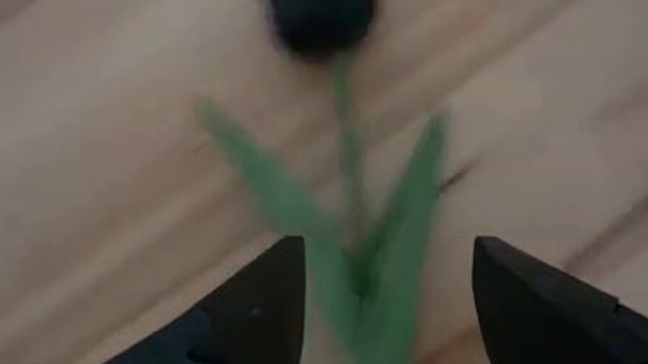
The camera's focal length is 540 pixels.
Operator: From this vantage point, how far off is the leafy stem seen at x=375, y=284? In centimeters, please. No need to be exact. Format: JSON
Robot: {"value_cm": 15}
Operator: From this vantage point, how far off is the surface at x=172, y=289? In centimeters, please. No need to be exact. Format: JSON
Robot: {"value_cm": 16}
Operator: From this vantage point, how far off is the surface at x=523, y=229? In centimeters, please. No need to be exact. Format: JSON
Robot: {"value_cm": 15}
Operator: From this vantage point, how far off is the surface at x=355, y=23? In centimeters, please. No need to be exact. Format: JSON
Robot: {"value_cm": 15}
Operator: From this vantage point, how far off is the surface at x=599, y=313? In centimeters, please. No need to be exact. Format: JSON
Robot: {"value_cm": 7}
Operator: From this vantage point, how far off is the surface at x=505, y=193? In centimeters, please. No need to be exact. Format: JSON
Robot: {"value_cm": 15}
